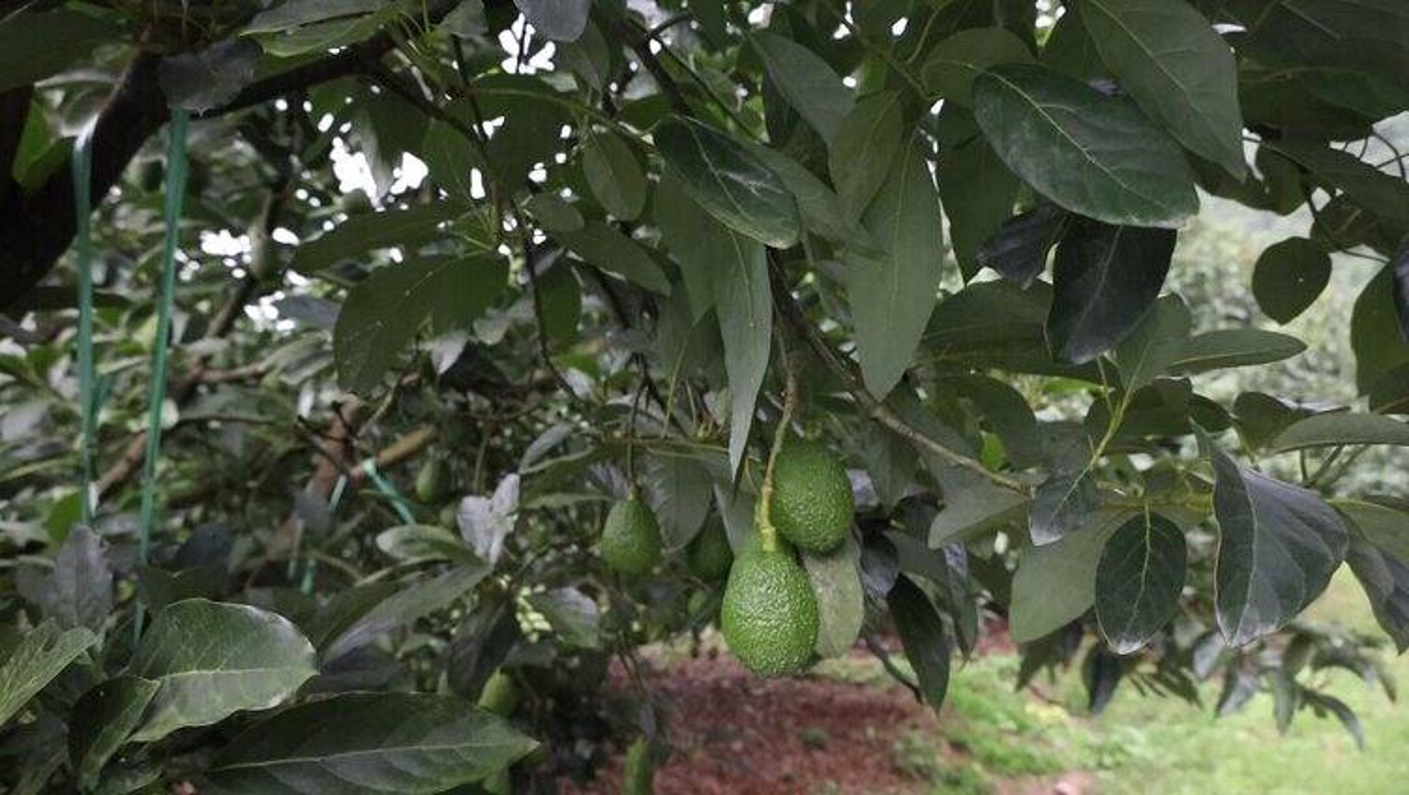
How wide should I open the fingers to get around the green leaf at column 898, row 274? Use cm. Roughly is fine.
Approximately 7 cm.

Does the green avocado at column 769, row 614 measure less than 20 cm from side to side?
Yes.

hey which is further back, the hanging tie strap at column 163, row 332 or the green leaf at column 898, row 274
The hanging tie strap, it's more distant.

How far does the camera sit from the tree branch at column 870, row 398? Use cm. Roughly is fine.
Close to 114 cm.

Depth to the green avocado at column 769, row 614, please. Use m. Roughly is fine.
1.05 m, roughly.

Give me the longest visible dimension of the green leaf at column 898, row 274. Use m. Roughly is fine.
Roughly 0.18 m.

